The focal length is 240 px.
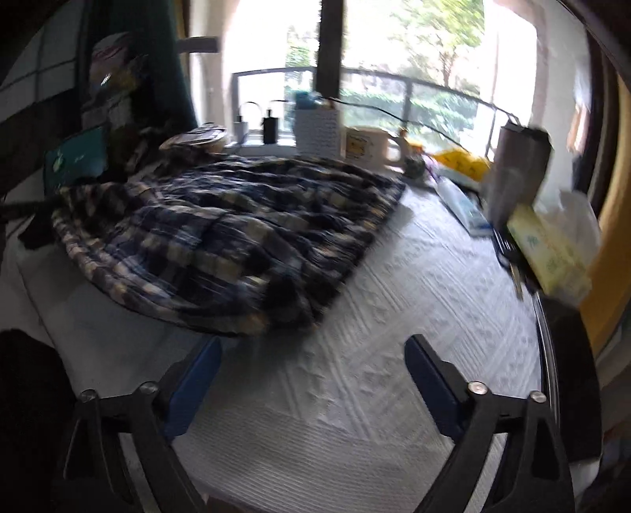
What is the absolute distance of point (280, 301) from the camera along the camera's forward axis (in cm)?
11.6

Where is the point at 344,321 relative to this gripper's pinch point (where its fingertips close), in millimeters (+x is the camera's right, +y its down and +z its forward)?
(20, -2, 32)

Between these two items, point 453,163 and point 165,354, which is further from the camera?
point 453,163

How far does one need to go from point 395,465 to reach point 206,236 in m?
0.179

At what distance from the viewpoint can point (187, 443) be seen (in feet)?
0.300

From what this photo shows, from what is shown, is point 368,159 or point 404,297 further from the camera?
point 368,159

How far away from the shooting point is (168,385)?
67 mm

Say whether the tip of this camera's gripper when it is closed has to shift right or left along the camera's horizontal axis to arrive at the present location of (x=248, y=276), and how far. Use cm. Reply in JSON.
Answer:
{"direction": "left", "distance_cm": 3.8}

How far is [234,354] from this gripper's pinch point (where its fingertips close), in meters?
0.053

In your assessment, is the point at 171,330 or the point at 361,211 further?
the point at 361,211

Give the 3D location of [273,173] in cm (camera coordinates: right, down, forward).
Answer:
(-6.0, -14.9, 34.5)

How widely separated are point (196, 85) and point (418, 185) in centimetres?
207.2

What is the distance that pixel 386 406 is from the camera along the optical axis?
114 millimetres

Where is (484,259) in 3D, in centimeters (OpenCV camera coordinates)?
(18.6, -1.2, 21.7)

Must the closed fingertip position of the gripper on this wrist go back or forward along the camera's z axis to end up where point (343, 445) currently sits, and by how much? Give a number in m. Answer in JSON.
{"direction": "back", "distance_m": 0.031}

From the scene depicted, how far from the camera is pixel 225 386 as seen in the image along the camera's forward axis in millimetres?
121

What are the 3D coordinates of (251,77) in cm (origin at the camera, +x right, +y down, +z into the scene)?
(-53.3, -166.8, 154.8)

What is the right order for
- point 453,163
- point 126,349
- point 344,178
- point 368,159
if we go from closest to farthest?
point 126,349, point 344,178, point 453,163, point 368,159

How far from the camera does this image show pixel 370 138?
0.401 metres

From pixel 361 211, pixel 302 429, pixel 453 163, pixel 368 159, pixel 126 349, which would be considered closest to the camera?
pixel 302 429

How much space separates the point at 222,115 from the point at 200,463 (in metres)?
2.321

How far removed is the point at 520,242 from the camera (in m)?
0.198

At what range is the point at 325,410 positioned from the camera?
113mm

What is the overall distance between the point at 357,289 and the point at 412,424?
107 millimetres

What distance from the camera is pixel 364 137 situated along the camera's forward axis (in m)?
0.402

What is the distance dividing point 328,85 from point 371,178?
33.4 centimetres

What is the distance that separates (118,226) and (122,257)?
8.5 cm
